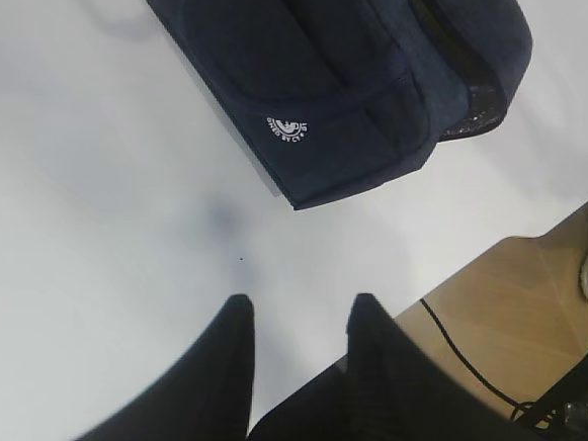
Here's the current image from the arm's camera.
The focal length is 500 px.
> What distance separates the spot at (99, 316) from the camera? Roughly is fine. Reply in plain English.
It's about 38 cm away.
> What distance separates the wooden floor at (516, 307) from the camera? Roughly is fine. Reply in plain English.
It's about 138 cm away.
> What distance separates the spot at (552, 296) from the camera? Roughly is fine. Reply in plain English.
It's about 144 cm away.
